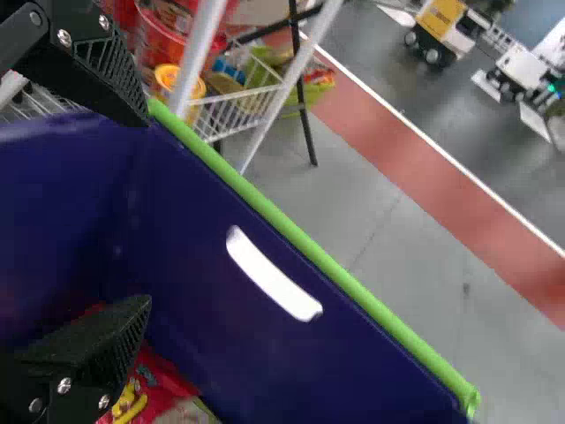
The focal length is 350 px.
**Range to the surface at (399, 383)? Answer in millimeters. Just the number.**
292

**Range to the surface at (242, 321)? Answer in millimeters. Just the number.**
360

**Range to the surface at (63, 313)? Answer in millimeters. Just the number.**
418

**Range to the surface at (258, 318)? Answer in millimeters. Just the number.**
348

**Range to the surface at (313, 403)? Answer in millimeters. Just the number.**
353

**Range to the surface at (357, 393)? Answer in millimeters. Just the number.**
320

